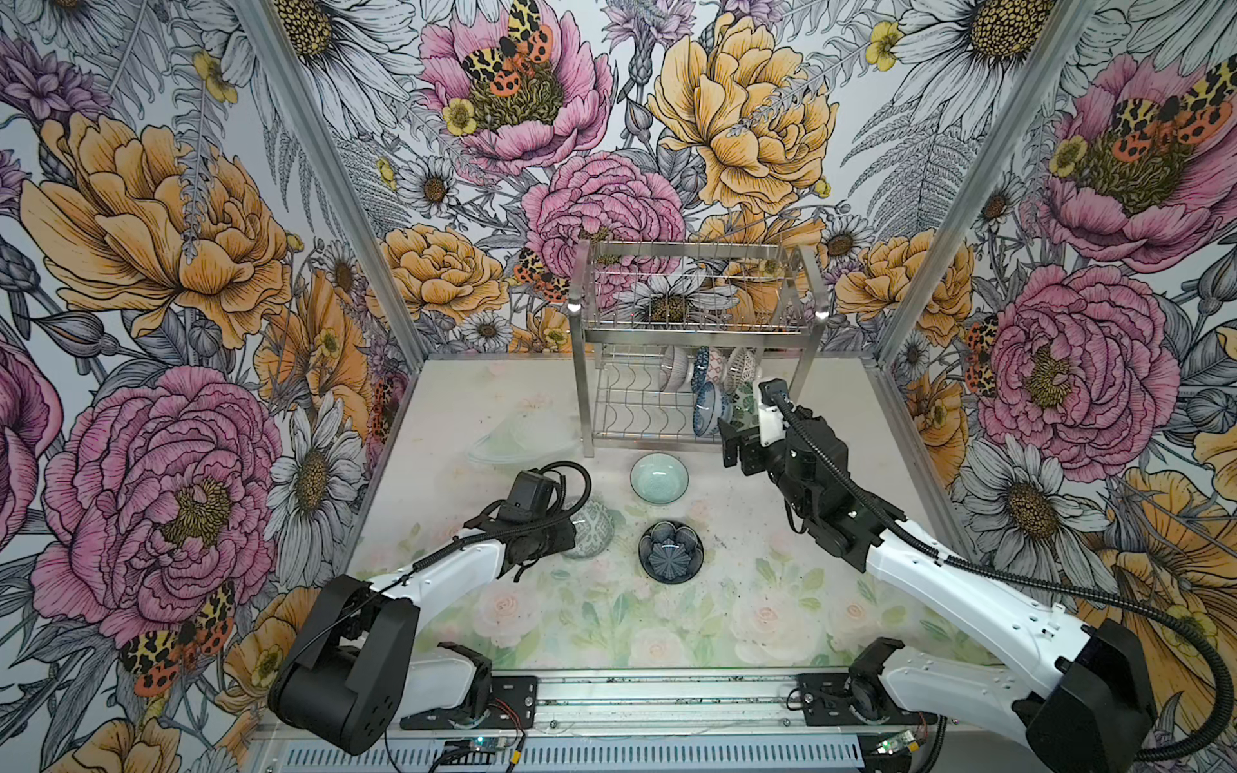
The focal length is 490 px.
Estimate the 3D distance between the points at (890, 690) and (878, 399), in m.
0.693
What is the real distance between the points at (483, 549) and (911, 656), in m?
0.567
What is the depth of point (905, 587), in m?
0.528
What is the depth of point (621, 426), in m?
1.047
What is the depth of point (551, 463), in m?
0.831
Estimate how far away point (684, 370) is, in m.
1.076
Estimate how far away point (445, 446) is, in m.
1.047
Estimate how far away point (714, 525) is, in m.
0.948
